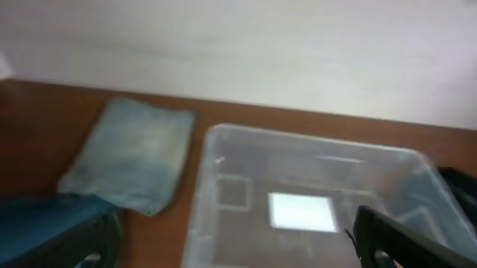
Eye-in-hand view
Straight-line range from the fingertips to the container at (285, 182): 0.423 m.
